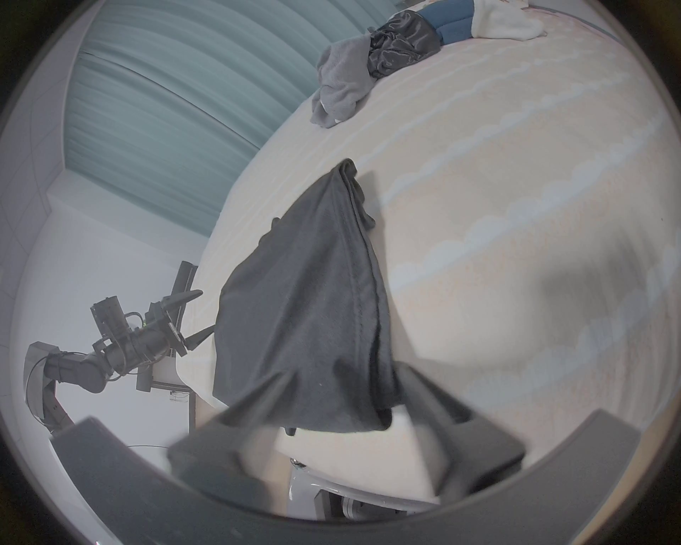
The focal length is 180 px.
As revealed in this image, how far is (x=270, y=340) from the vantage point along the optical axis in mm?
170

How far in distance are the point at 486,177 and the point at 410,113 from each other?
14.2 cm

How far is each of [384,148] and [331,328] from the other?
186 mm

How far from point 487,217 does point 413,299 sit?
66mm

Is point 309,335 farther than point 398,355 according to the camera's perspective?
Yes

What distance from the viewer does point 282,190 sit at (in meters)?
0.330

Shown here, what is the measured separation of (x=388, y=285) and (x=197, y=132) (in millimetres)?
1943

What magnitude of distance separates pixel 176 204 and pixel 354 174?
2.529 meters

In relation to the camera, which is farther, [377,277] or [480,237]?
[377,277]

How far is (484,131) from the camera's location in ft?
0.327

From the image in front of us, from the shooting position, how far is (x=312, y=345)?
0.141m

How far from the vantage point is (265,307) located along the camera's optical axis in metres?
0.208

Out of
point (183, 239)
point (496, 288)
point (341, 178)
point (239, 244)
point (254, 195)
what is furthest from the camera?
point (183, 239)

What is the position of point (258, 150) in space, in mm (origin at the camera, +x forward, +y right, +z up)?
(1326, -708, 1055)

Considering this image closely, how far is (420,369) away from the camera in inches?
3.44

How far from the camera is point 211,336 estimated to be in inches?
13.80

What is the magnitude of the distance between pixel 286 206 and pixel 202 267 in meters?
0.784

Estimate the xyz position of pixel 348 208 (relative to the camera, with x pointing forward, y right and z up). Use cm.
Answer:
(15.6, 0.7, 5.7)

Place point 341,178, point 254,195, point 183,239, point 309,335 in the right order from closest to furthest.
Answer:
point 309,335
point 341,178
point 254,195
point 183,239

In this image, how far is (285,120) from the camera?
1138 millimetres

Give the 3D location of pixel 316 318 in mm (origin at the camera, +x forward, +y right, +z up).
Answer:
(146, -19, -36)

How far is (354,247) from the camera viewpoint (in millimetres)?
143
